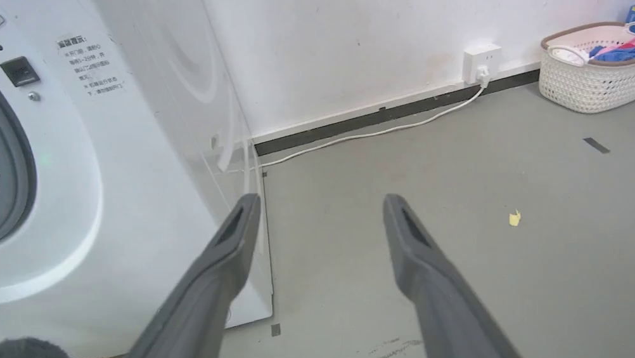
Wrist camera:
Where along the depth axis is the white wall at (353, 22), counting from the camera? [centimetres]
76.8 centimetres.
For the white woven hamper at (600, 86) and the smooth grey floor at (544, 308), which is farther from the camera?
The white woven hamper.
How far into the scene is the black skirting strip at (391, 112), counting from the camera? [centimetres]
92.3 centimetres.
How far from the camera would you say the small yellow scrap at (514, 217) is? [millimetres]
615 millimetres.
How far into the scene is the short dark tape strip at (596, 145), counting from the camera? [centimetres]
71.0 centimetres.
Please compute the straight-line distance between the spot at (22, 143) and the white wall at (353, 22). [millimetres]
704 millimetres.
